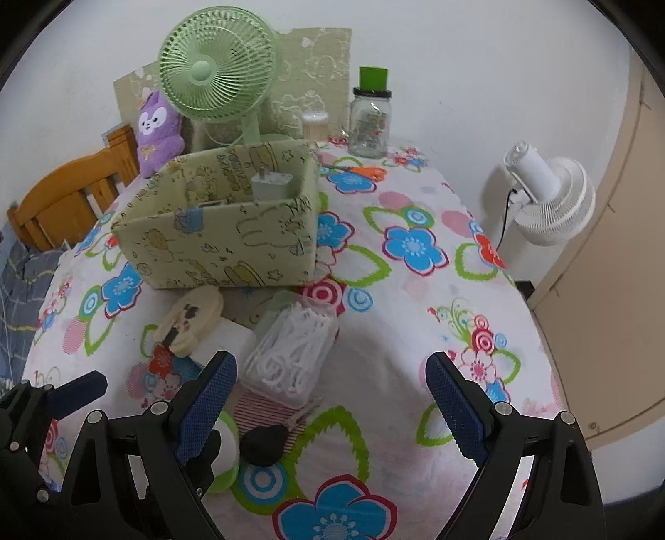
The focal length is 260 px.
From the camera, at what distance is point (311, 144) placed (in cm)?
26.6

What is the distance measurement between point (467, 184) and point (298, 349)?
73.5cm

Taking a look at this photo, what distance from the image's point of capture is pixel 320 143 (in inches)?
19.25

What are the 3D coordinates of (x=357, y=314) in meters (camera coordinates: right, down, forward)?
(0.025, 0.028, 0.233)

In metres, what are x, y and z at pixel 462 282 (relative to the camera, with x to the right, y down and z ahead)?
(0.146, -0.002, 0.258)

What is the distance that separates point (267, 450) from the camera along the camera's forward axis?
15.3 centimetres

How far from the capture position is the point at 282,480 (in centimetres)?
14.2

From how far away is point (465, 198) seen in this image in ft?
2.289

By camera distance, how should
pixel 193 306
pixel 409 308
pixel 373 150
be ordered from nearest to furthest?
pixel 193 306 < pixel 409 308 < pixel 373 150

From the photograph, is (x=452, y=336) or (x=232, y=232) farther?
(x=452, y=336)

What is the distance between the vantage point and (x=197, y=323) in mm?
190

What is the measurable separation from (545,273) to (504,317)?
120.3 cm

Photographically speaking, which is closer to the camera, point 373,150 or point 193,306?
point 193,306

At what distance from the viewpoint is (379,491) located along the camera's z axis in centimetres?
13.6

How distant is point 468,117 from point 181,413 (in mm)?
765

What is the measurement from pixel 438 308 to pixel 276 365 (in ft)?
0.529

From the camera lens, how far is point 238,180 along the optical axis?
300 millimetres

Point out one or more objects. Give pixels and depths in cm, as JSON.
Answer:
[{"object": "floss box", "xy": [290, 353], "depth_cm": 18.8}, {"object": "tablecloth", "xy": [415, 290], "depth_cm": 25.0}]
